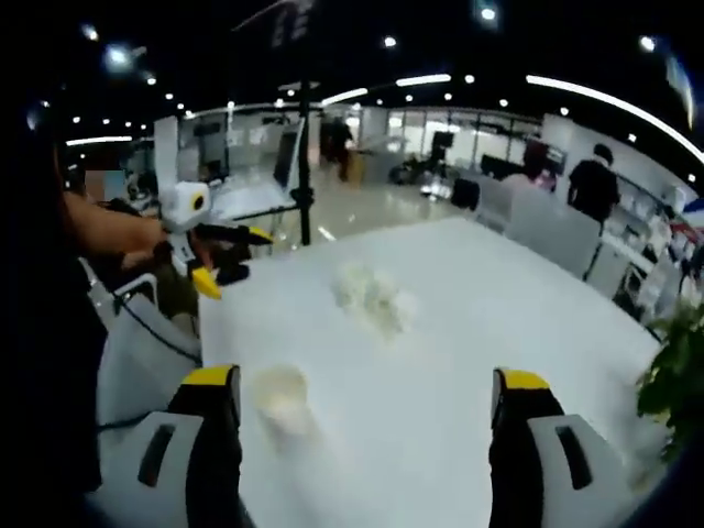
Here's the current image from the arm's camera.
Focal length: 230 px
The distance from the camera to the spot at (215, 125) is 139.1in.
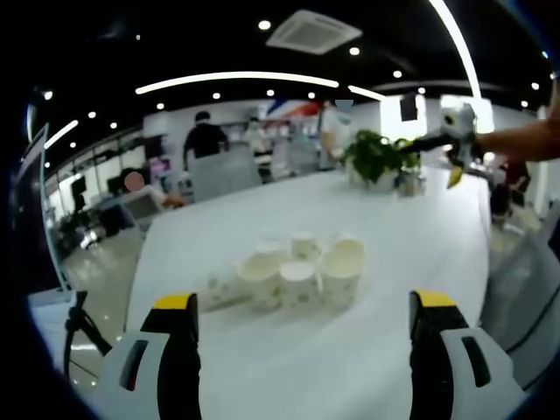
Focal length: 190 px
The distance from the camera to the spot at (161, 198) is 59.2in.
